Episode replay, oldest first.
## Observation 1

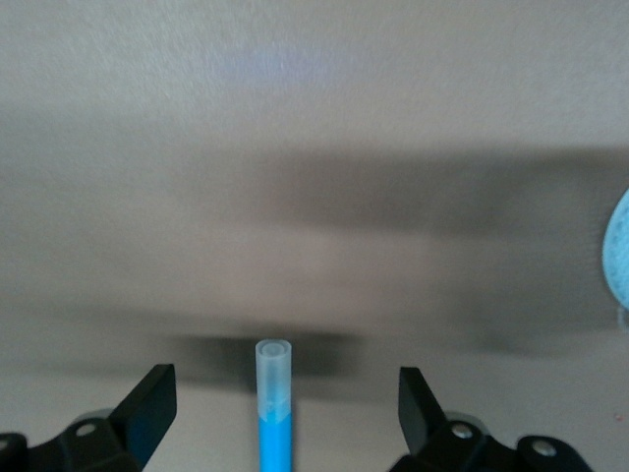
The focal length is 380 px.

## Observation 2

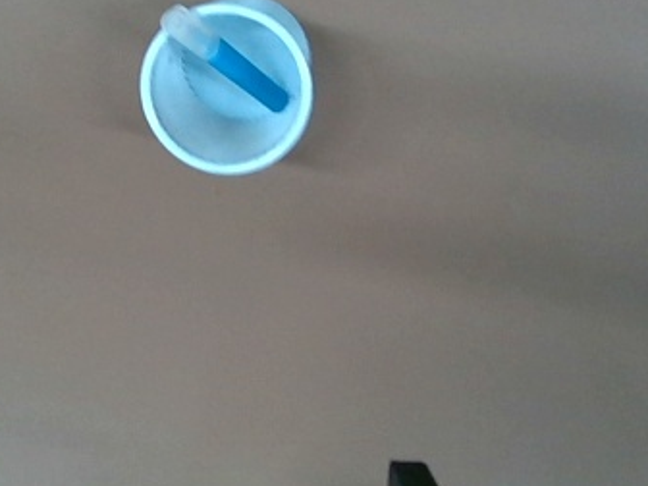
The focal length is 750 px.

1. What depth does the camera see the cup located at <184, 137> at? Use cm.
About 41.2 centimeters.
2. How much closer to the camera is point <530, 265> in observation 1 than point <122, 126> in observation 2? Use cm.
33.3 centimeters.
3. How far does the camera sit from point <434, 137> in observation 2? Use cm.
About 49.2 centimeters.
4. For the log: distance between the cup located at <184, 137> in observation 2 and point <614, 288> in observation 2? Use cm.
About 31.2 centimeters.
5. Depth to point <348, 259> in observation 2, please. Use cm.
About 52.9 centimeters.
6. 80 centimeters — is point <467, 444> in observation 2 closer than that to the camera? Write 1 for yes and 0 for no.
1
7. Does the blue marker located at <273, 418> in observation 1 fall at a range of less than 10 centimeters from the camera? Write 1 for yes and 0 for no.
0
